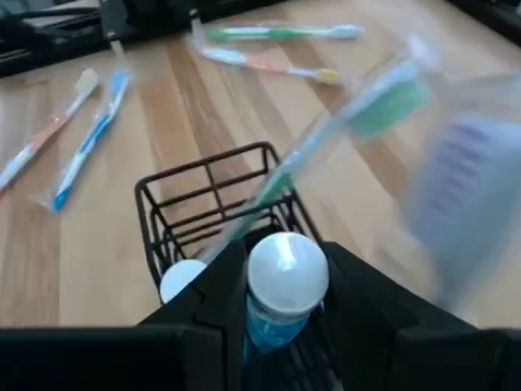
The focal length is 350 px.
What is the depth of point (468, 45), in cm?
38.7
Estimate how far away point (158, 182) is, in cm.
31.3
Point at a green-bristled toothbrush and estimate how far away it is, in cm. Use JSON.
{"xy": [349, 31], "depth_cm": 42.3}
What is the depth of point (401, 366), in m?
0.056
